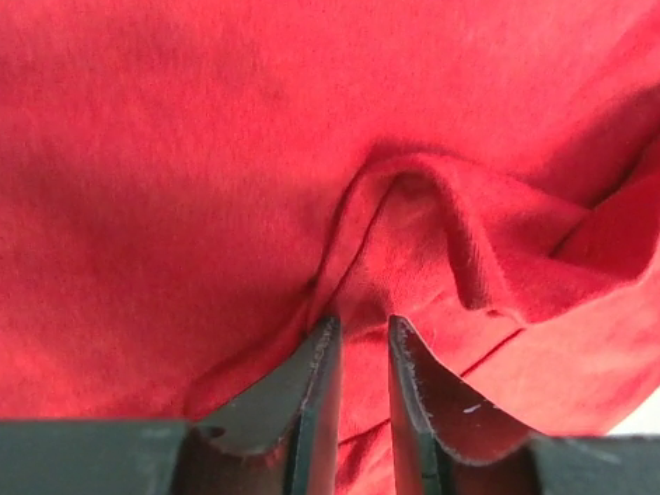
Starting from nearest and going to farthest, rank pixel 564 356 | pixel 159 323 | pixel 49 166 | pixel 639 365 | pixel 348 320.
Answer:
pixel 49 166 → pixel 159 323 → pixel 348 320 → pixel 564 356 → pixel 639 365

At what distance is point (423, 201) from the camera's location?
0.145 metres

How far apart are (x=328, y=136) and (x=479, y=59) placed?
47 mm

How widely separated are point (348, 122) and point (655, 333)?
21.2 centimetres

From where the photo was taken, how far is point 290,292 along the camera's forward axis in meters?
0.137

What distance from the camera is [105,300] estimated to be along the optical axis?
11.5 centimetres

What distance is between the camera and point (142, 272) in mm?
117

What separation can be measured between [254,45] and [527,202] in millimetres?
93

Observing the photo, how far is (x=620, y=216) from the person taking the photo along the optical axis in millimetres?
165

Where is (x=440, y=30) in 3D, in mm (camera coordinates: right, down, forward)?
(27, -52, 131)

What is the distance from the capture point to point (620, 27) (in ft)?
0.530

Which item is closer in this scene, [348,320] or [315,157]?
[315,157]

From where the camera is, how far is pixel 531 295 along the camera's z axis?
152 millimetres

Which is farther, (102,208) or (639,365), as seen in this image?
(639,365)

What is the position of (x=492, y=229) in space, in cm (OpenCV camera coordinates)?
(4.8, -0.5, 15.8)

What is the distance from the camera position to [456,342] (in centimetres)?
18.1

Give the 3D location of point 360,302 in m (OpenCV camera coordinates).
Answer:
(0.008, 0.015, 0.148)

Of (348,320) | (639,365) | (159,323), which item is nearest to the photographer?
(159,323)

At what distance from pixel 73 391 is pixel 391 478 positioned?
0.360ft

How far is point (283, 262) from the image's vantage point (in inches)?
5.21

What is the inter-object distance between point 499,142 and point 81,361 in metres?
0.121

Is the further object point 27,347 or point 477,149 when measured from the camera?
point 477,149

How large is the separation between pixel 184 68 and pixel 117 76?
1.2cm
